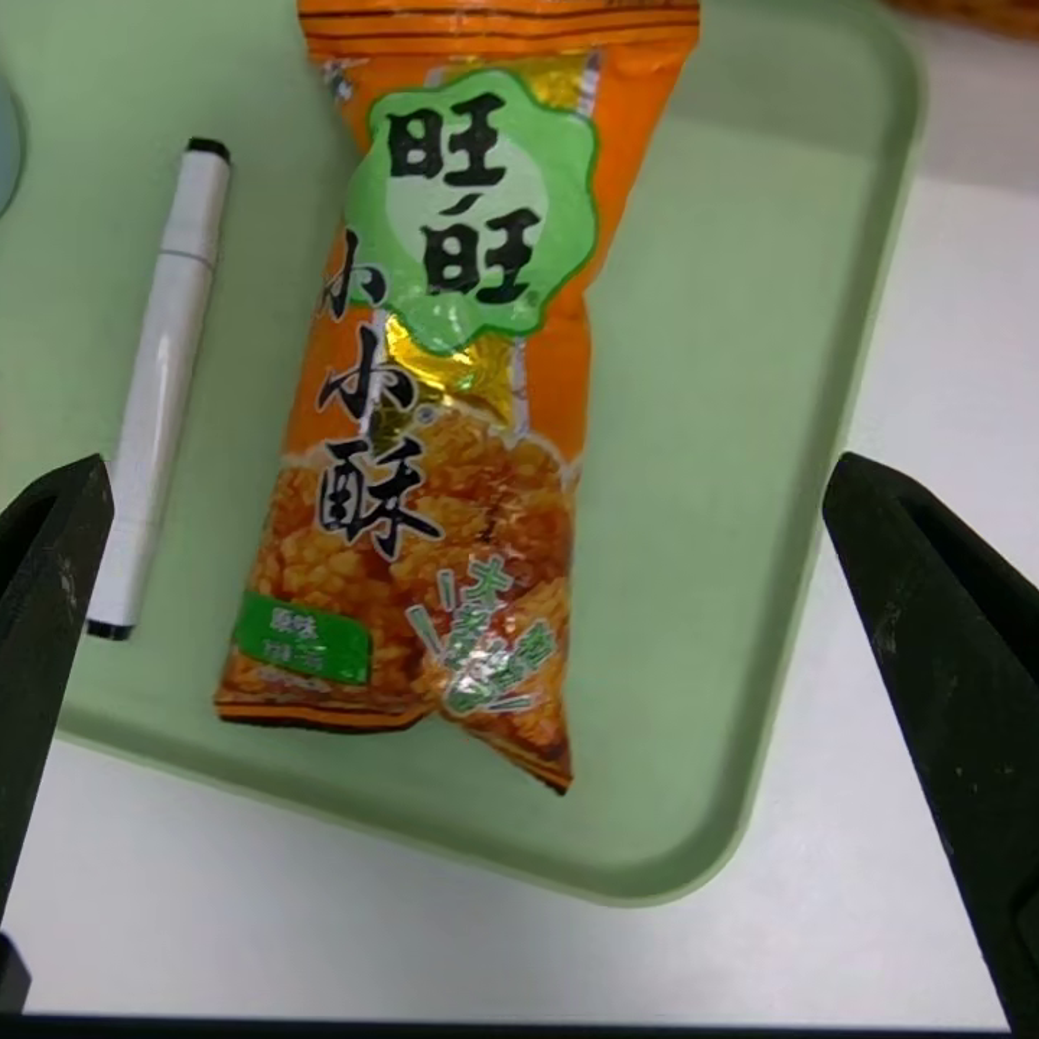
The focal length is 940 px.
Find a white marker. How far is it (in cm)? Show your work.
Position in the image: (186, 247)
Endpoints: (104, 637), (213, 141)
Size in pixels = sqrt((213 - 104)^2 + (637 - 141)^2) = 508 px
Real size ≈ 15.2 cm
Depth = focal length * real size / size in pixels = 940 * 15.2 / 508 = 28.1 cm
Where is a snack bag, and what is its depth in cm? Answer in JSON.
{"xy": [501, 95], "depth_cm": 23.2}
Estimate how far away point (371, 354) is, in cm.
23.0
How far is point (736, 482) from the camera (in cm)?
27.0
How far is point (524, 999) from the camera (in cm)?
27.1
